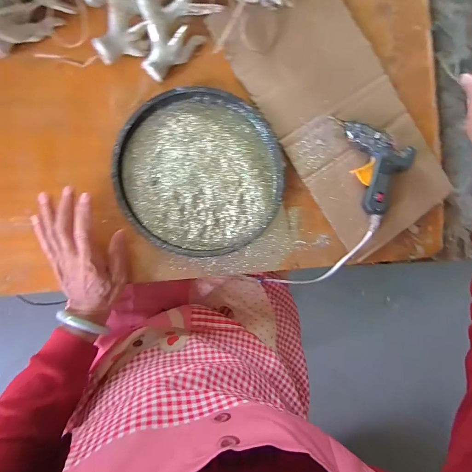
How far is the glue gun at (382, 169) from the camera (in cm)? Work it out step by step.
Edge pixels: (351, 120), (383, 214)
Real size: about 14.8 cm
Apparent size = sqrt((383 - 351)^2 + (214 - 120)^2) = 99 px
Focal length: about 300 px
Depth = focal length * real size / apparent size = 300 * 14.8 / 99 = 44.8 cm
